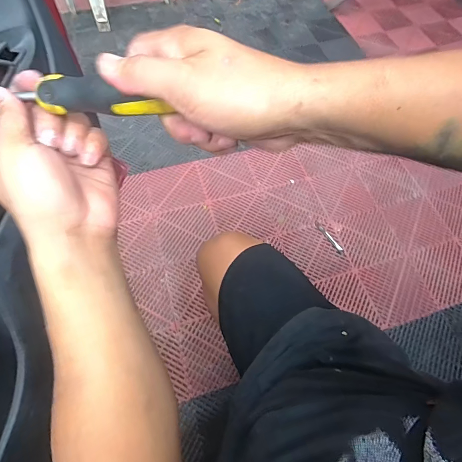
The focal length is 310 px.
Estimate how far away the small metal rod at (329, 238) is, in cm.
111.4
